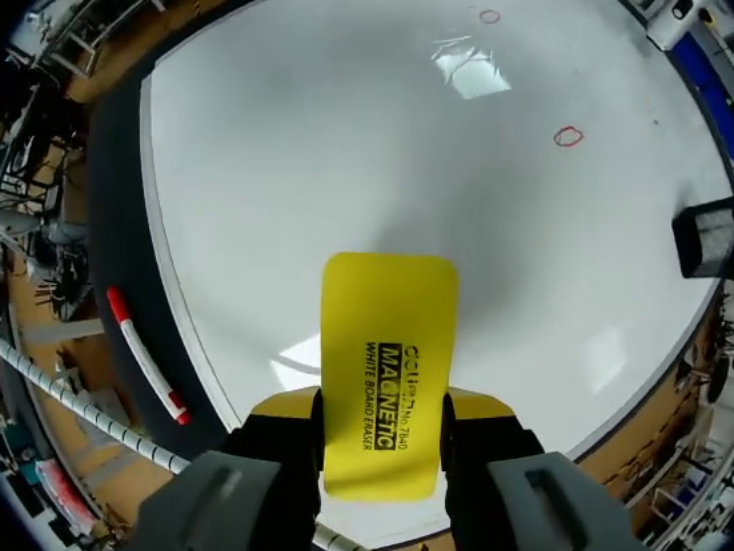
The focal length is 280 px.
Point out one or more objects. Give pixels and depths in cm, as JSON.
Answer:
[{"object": "eraser", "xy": [385, 357], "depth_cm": 9.6}]

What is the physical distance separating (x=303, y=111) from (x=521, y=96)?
18.2 cm

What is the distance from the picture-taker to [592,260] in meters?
0.170

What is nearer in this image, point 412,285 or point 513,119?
point 412,285

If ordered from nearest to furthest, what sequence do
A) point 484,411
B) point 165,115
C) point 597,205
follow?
1. point 484,411
2. point 597,205
3. point 165,115

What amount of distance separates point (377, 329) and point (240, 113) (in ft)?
0.681

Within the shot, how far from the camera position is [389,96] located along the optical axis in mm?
181

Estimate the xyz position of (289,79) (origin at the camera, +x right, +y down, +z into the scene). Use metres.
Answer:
(-0.067, -0.162, 0.186)

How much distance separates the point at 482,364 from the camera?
0.571 ft

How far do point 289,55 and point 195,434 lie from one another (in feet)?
1.148

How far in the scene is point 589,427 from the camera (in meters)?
0.167

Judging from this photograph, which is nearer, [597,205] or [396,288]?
[396,288]

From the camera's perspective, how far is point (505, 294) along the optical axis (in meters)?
0.174

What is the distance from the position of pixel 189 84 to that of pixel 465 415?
0.339 metres

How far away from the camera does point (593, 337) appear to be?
169 millimetres

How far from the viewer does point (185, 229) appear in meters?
0.187

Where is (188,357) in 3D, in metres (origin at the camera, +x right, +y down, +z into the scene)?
(-0.147, 0.067, 0.189)

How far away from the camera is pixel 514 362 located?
0.173 metres
